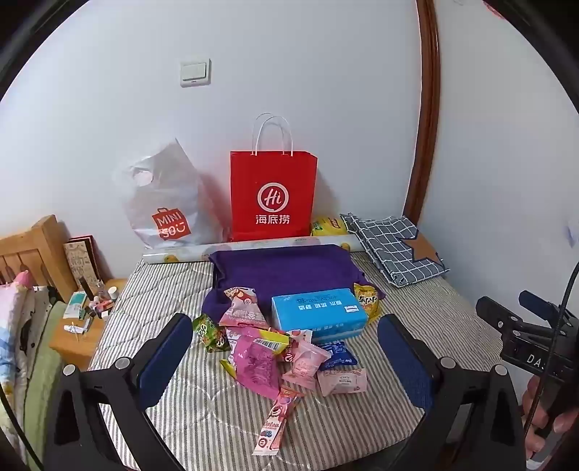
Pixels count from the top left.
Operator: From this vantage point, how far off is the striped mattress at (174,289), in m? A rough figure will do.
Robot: 0.47
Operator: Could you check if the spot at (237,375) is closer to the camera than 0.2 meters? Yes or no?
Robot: No
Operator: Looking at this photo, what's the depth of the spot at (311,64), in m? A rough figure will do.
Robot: 0.48
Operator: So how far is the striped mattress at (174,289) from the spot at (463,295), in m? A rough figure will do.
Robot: 0.87
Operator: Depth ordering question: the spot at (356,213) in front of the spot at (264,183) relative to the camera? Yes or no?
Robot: No
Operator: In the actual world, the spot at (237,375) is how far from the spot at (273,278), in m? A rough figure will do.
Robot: 0.27
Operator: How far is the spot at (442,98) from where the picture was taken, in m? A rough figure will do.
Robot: 0.51
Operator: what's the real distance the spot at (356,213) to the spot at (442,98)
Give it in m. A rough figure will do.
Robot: 0.59
